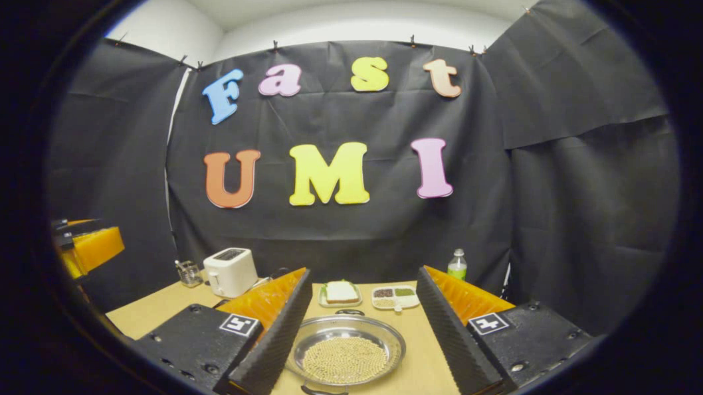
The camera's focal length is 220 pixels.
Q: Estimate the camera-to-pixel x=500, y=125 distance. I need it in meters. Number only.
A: 0.856
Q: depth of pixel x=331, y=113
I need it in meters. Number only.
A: 0.967
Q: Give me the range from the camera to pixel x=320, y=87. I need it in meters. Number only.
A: 0.967
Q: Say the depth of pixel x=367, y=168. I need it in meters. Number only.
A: 0.950
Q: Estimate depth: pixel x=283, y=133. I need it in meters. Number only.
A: 0.970
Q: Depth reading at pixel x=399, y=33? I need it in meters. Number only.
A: 0.970
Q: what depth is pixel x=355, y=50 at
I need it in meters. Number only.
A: 0.962
